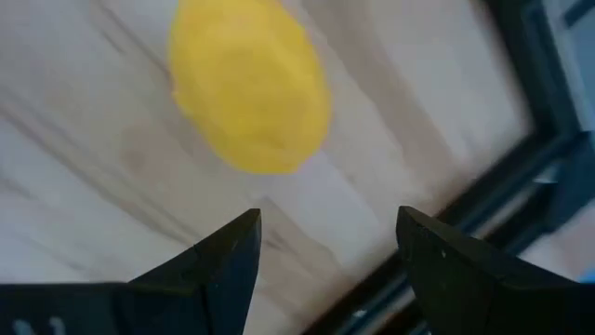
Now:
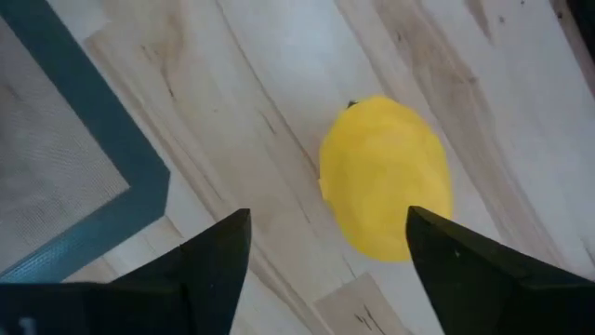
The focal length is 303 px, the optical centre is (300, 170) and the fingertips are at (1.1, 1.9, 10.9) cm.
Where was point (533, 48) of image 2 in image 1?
out of view
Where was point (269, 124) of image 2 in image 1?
[105, 33]
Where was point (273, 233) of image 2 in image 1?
[145, 169]
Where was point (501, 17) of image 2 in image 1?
out of view
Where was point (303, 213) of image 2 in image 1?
[173, 140]
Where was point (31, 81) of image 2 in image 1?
out of view
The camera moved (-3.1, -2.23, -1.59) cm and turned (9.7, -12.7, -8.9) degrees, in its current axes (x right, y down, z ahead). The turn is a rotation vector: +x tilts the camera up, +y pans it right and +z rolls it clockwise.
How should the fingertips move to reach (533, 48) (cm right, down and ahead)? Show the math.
Same point in image 1: out of view, so can't triangulate
Depth ≈ 18.3 cm
Right of the camera = (x - centre x) * depth / focal length = (533 - 300) * 18.3 / 303 = 14.1 cm
Down from the camera = (y - centre y) * depth / focal length = (48 - 170) * 18.3 / 303 = -7.4 cm
Offset = (right, down, depth) - fingertips = (14.1, -7.4, 18.3) - (1.1, 1.9, 10.9) = (13.0, -9.3, 7.4) cm
Would the fingertips close on that exact spot? no
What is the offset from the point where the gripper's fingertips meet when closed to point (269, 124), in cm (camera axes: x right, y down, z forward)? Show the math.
Same point in image 1: (105, 33)
Lens distortion: small
Corrected for the turn = (105, 33) rotated by (-9.7, 12.7, 8.9) degrees = (213, 82)
Parallax in x = 213 - 269 = -56 px
Pixels from centre = 213 - 300 = -87 px
Depth = (focal length * move right - pixels from centre * move ahead) / parallax = (303 * (-3.1) - (-87) * (-1.59)) / (-56) = (-939.3 - 138.33) / (-56) = -1077.63 / (-56) = 19.2 cm
Right of the camera = (x - centre x) * depth / focal length = (269 - 300) * 19.2 / 303 = -2.0 cm
Down from the camera = (y - centre y) * depth / focal length = (124 - 170) * 19.2 / 303 = -2.9 cm
Offset = (right, down, depth) - fingertips = (-2.0, -2.9, 19.2) - (1.1, 1.9, 10.9) = (-3.1, -4.8, 8.3) cm
Would the fingertips close on that exact spot? no
